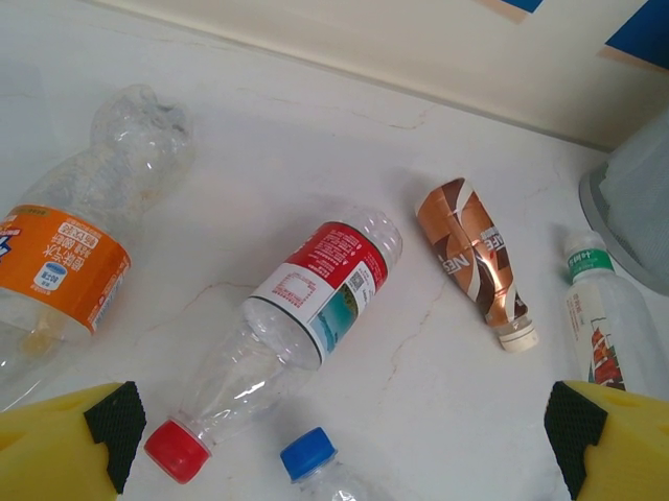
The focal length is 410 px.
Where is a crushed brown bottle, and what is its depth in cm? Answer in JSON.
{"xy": [476, 256], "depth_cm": 35.9}
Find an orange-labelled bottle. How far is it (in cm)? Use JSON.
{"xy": [63, 261], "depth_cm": 21.1}
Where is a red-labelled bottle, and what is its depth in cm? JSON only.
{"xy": [314, 297], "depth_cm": 26.5}
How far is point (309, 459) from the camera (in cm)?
23.3
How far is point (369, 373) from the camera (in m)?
0.32
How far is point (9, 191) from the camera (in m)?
0.28
